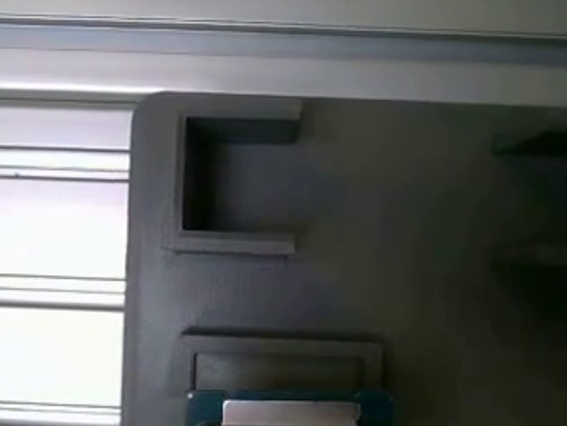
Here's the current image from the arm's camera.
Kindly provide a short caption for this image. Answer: Dark grey fixture with a metallic-topped component
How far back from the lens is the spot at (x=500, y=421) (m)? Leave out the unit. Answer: 0.214
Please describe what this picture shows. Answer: The picture shows a dark grey fixture with raised, angular frames beside a bright striped area, with a silver and blue-green rectangular component at the bottom edge.
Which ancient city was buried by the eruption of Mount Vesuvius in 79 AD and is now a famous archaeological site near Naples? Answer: The city was Pompeii.
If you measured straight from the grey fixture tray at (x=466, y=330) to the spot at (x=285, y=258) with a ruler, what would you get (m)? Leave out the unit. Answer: 0.058
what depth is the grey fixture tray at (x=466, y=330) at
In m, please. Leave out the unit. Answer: 0.215
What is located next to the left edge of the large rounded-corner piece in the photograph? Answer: A bright white area with horizontal lines
